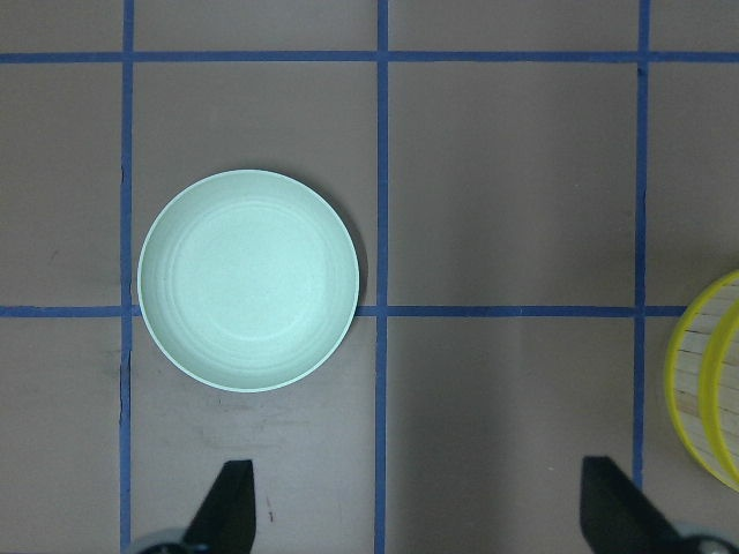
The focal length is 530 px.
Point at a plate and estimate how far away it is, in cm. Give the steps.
Pixel: (249, 268)
Opposite edges: (137, 281), (358, 281)
Span in the image = 358 - 137 = 221 px
Actual span ≈ 20.1 cm
Distance = focal length * actual span / span in the image = 530 * 20.1 / 221 = 48.2 cm
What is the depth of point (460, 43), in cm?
50.7
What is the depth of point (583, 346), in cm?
50.4
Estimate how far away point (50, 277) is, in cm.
51.1
